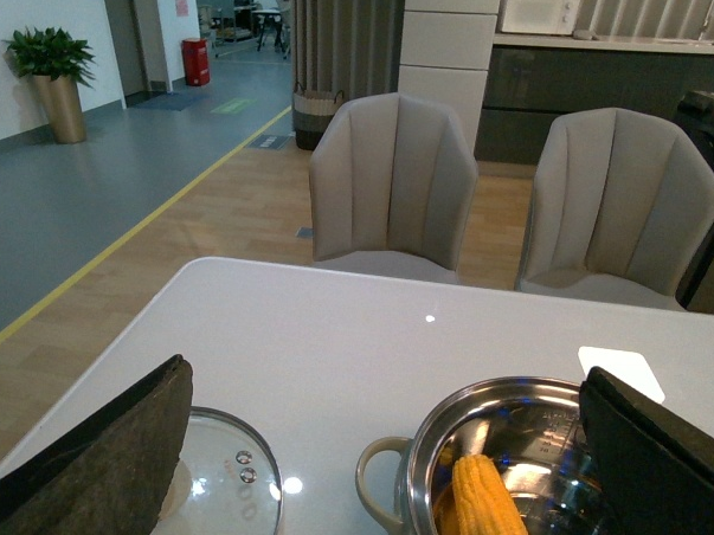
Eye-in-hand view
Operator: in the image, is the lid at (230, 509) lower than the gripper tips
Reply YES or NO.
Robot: YES.
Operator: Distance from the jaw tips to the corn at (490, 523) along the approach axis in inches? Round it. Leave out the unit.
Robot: 5
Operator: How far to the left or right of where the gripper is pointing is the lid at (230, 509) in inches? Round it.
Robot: left by 5
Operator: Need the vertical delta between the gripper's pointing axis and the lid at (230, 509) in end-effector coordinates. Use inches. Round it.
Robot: down by 14
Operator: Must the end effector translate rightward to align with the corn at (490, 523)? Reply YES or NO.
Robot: YES.
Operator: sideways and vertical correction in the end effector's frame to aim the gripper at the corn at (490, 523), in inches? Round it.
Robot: right by 4 and down by 9
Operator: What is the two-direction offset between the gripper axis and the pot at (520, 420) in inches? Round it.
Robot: right by 6 and down by 9
